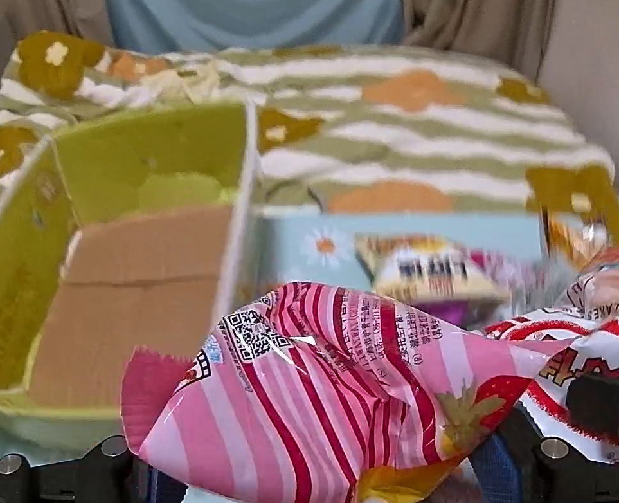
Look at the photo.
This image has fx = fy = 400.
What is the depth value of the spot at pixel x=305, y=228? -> 42.1cm.
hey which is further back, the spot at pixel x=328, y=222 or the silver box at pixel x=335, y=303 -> This photo doesn't show any silver box.
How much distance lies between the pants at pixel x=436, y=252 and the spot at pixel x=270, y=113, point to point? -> I can't tell, because I don't see any pants.
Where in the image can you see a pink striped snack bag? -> x=313, y=406
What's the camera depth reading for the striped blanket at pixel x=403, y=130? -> 85.5cm.
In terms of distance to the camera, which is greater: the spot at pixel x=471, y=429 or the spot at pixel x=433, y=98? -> The spot at pixel x=433, y=98.
